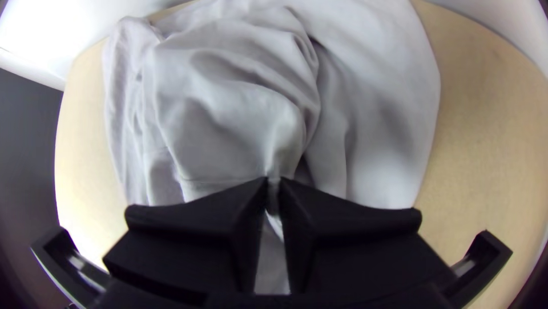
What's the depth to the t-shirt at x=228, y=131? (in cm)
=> 12
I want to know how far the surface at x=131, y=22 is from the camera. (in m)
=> 0.16
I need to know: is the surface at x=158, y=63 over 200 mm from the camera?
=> No.
